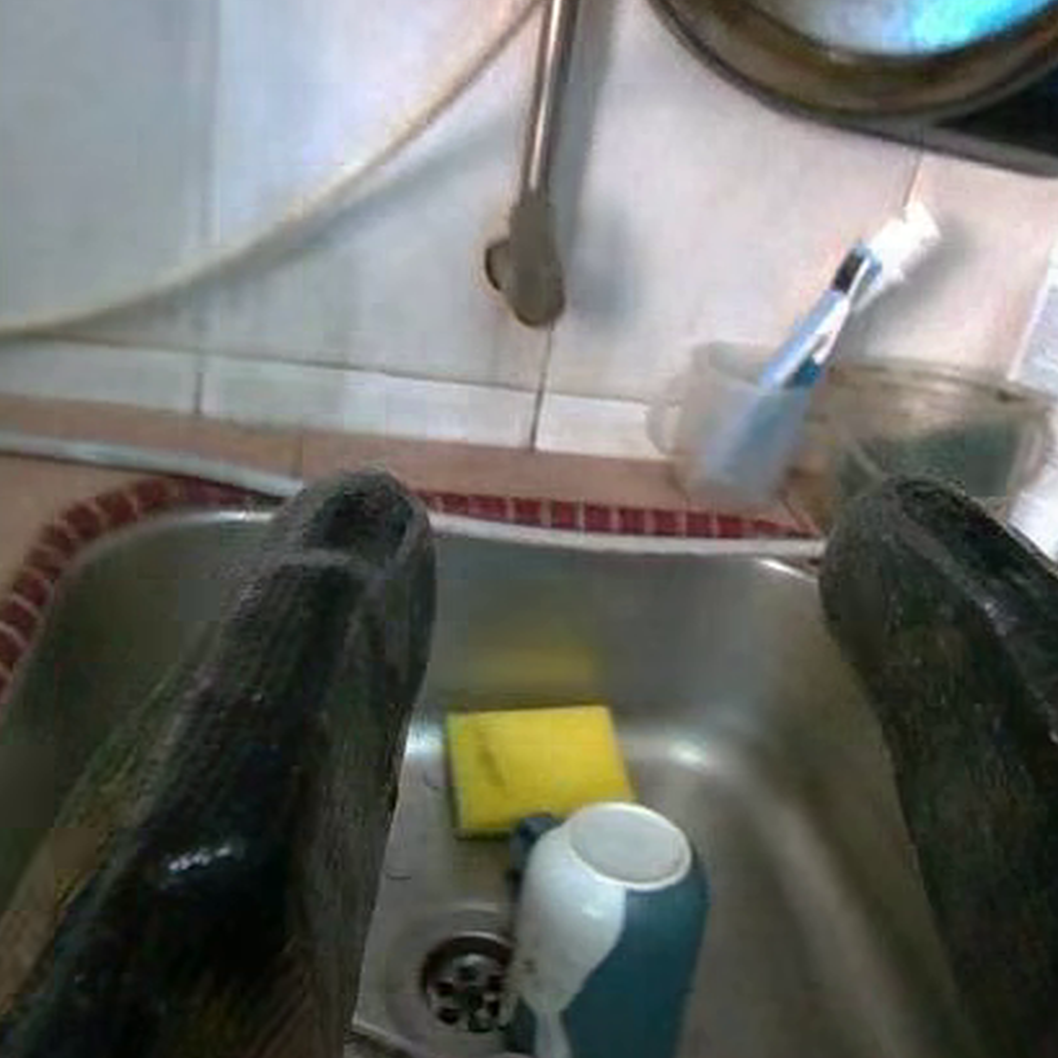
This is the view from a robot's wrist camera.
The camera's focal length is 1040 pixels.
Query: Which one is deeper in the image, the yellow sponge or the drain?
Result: The yellow sponge.
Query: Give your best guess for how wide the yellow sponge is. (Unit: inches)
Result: 2.4 in.
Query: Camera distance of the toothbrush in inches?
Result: 21.4 in.
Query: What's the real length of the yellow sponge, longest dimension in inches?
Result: 3.9 in.
